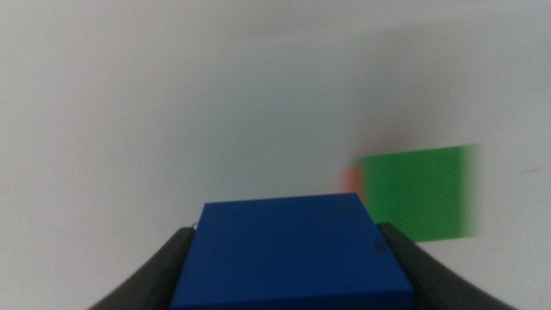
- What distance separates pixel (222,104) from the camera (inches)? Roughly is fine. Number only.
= 12
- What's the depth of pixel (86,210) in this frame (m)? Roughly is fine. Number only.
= 0.31
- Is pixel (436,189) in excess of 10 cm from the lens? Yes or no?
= yes
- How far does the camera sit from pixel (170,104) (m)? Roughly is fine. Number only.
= 0.31
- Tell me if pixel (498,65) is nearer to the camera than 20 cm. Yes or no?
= no
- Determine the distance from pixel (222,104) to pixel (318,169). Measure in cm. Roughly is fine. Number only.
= 9
